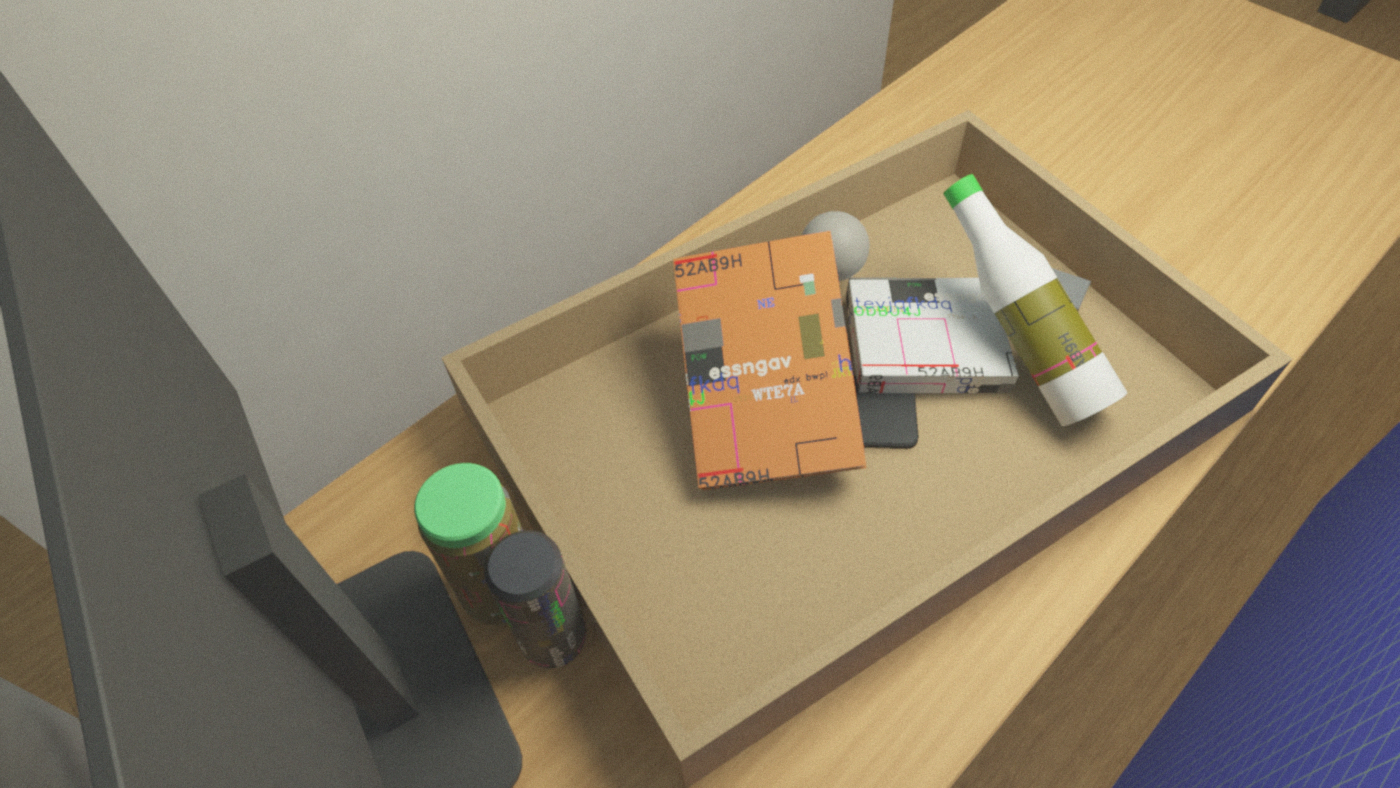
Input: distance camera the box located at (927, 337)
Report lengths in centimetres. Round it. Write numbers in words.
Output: Eighty-six centimetres.
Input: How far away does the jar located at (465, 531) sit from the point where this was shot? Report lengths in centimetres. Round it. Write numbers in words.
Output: Sixty-three centimetres.
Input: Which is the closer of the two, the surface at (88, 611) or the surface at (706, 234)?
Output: The surface at (88, 611).
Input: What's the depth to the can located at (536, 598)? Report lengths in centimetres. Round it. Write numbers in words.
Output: Sixty-two centimetres.
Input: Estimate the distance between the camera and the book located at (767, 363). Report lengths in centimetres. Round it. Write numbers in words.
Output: Seventy-nine centimetres.
